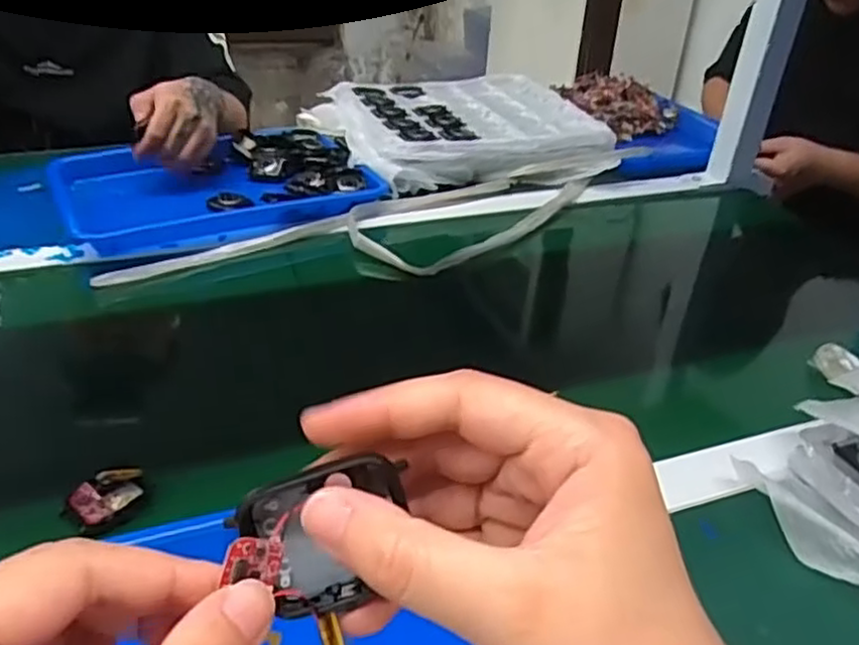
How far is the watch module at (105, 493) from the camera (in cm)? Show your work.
Edge pixels: (73, 517), (143, 471)
Real size ~ 4.9 cm
Size in pixels = sqrt((143 - 73)**2 + (517 - 471)**2) = 84 px
Focal length ~ 710 px
Depth = focal length * real size / size in pixels = 710 * 4.9 / 84 = 41.4 cm
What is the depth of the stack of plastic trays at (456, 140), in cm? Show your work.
Edge pixels: (311, 126), (586, 112)
Real size ~ 35.3 cm
Size in pixels = sqrt((586 - 311)**2 + (126 - 112)**2) = 275 px
Depth = focal length * real size / size in pixels = 710 * 35.3 / 275 = 91.1 cm
